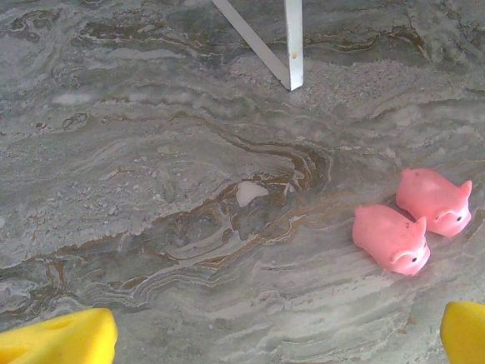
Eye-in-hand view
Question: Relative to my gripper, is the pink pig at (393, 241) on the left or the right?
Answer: Right, no doubt.

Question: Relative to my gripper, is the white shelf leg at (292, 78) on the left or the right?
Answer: Right, no doubt.

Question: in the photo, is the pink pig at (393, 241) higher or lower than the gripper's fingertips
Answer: In the photo, the pink pig at (393, 241) appears higher than the gripper's fingertips.

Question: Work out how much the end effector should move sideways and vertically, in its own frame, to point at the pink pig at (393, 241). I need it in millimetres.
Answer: Aligning the claw with the pink pig at (393, 241) in the gripper's frame takes 66 millimetres to the right and 27 millimetres down.

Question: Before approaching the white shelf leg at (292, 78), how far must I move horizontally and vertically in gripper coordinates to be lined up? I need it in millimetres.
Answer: Move 13 millimetres to the right and 48 millimetres up.

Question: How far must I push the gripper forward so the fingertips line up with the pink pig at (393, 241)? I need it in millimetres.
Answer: About 86 millimetres along the axis.

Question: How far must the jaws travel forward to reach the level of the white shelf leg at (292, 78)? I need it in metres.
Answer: 0.194 metres.

